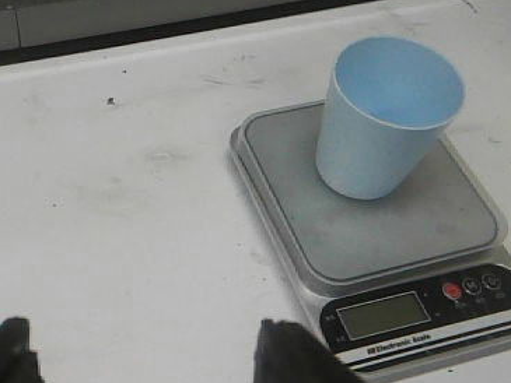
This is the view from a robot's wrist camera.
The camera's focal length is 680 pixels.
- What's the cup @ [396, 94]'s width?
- About 69 millimetres
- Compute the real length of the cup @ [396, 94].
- About 100 millimetres
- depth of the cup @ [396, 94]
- About 433 millimetres
